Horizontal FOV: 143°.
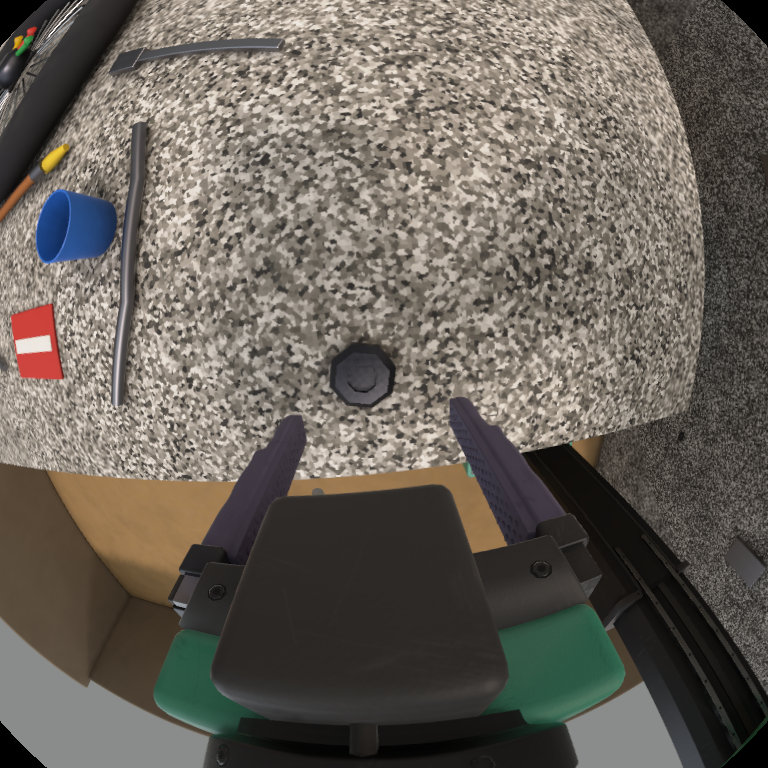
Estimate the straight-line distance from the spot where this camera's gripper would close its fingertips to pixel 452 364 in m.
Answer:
0.088

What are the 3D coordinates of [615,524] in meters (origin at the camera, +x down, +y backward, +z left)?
(0.284, -0.454, -0.468)

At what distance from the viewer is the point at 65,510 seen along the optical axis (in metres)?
1.275

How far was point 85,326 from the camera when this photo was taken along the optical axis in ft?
0.647

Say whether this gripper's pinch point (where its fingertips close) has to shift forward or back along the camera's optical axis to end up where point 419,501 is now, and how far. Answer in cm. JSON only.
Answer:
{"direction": "back", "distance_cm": 12.3}

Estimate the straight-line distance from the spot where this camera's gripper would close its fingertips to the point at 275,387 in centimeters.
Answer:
10.1

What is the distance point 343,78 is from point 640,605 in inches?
29.41

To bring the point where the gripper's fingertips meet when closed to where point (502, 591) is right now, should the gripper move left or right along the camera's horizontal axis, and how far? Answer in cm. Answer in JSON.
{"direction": "right", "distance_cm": 2.6}

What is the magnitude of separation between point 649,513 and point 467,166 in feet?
4.565

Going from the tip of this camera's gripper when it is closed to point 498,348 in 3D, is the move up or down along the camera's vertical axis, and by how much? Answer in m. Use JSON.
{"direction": "up", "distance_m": 0.047}

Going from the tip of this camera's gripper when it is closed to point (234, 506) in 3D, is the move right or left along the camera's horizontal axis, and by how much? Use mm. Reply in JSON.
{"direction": "left", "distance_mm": 47}

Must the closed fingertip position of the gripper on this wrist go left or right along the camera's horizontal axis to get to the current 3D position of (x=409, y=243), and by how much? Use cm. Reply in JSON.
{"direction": "right", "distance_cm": 2.2}

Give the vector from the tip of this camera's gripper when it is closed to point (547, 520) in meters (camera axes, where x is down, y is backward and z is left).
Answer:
(0.017, 0.097, -0.049)

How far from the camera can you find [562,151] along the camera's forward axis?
0.170m

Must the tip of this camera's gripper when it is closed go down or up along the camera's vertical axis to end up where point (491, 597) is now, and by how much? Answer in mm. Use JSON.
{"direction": "down", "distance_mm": 19}

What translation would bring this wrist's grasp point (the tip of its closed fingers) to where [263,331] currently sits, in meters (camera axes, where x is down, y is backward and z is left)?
(-0.059, -0.045, 0.084)

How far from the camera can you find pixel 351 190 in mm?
183

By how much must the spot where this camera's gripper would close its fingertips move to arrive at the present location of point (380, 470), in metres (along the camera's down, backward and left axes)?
(0.054, -0.088, -0.001)

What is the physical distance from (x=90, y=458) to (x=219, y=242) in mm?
312

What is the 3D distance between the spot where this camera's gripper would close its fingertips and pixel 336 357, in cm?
6.6
